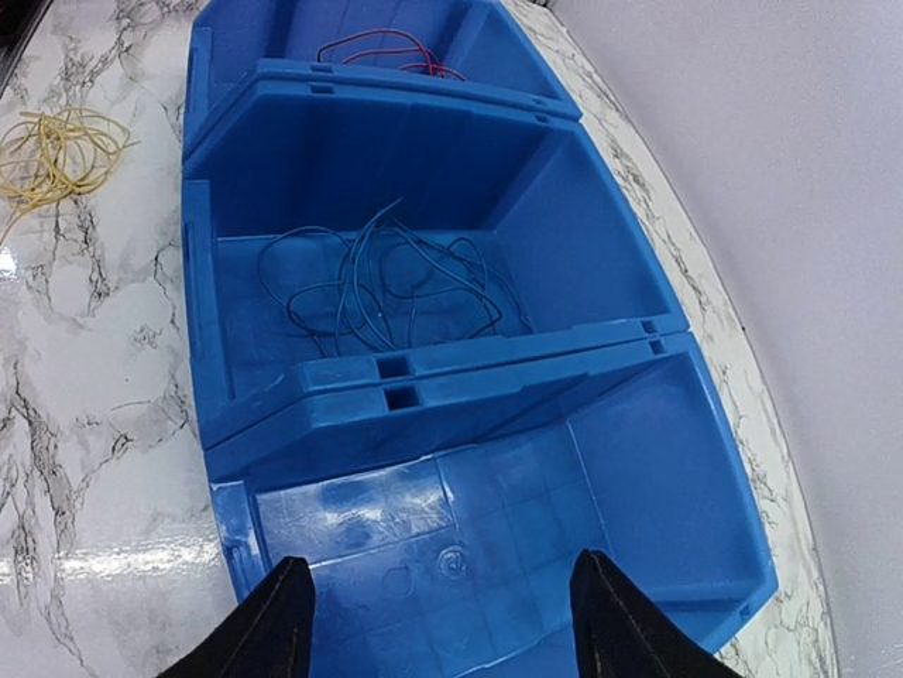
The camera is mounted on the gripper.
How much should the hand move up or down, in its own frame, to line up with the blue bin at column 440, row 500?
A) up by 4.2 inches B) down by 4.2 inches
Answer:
B) down by 4.2 inches
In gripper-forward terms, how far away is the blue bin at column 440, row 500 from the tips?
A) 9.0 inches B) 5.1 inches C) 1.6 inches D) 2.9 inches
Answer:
B) 5.1 inches
